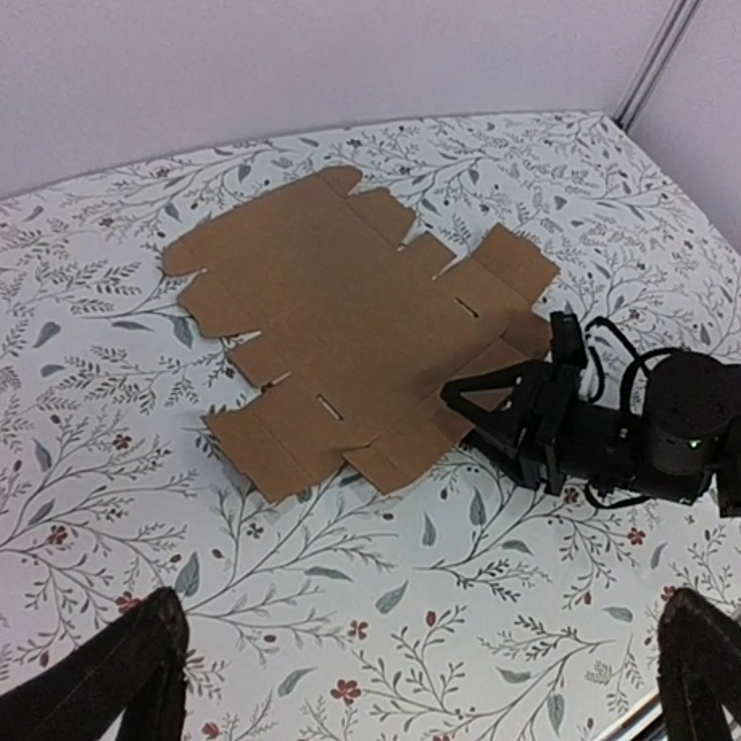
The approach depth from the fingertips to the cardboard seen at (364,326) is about 39.8 centimeters.
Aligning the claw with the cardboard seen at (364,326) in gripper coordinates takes 5.4 centimeters to the left and 10.5 centimeters down.
